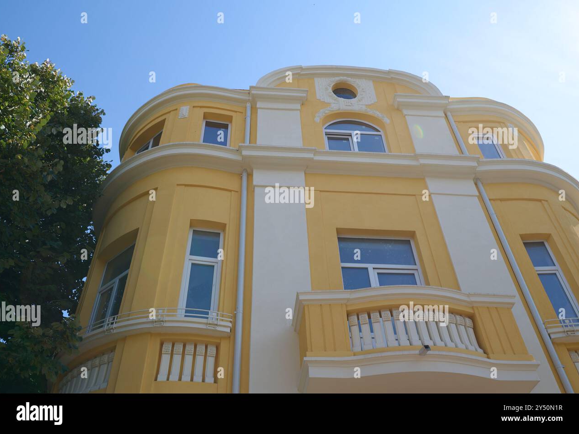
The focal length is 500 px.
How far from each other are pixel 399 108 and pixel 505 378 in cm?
877

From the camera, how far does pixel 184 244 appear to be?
1043 cm

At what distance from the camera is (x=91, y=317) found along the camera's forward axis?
34.8 feet

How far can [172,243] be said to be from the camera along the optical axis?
10.4 metres

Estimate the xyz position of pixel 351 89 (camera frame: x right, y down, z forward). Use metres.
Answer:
(1.91, -3.93, 15.54)

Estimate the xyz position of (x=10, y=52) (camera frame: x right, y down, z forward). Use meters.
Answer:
(-6.67, -3.95, 12.03)

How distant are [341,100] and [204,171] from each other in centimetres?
514

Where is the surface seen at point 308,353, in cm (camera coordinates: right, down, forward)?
(31, 221, 813)

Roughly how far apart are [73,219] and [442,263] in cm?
887

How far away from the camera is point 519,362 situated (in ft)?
27.0

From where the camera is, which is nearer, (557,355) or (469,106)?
(557,355)

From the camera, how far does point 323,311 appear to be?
28.2ft

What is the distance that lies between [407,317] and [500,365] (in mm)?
1655

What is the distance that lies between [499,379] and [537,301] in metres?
3.06

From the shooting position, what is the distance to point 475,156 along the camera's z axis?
42.1 ft

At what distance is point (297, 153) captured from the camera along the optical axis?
12.3m

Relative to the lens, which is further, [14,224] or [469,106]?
[469,106]

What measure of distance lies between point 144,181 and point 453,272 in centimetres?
741

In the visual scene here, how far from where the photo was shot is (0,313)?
9.66 meters

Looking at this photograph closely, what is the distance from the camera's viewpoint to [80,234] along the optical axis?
13.3 metres
